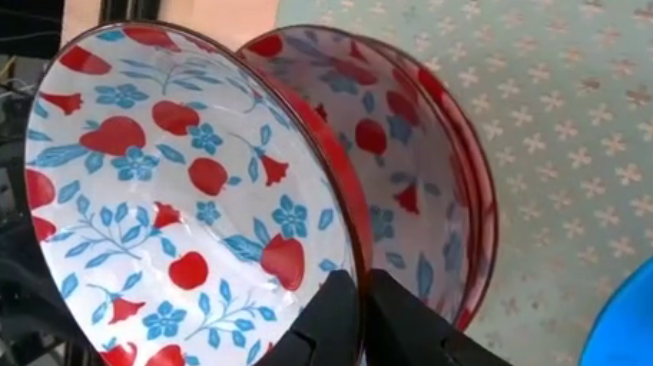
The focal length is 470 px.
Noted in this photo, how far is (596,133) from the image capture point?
6.36 inches

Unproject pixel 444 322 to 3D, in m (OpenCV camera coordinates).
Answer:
(0.019, 0.023, 0.075)

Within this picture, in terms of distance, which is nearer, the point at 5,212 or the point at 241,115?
the point at 241,115

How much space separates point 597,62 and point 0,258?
34.2 cm

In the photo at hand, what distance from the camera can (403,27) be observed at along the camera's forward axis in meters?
0.20

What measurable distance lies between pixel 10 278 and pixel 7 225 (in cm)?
3.6

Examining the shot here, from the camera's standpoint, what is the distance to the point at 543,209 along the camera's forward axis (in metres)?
0.17

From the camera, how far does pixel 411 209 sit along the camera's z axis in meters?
0.13

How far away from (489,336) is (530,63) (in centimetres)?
10.9

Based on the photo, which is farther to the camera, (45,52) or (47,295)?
(45,52)

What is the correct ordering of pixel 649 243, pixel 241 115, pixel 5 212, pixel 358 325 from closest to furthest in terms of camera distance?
pixel 358 325 < pixel 241 115 < pixel 649 243 < pixel 5 212

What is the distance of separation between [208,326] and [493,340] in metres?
0.12

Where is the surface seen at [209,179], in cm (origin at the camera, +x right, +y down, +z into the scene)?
(-3.8, -0.1, 14.9)

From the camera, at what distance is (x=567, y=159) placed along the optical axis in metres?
0.17

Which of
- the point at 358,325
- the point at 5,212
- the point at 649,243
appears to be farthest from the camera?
the point at 5,212

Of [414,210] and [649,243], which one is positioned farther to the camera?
[649,243]

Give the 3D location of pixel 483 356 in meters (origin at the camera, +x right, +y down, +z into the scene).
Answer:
(0.022, 0.024, 0.064)

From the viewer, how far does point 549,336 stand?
0.18m

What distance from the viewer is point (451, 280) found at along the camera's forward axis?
0.13m

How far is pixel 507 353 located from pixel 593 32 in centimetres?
12.4

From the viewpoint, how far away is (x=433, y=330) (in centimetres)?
7.2

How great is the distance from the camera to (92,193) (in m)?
0.15

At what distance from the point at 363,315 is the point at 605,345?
77 mm
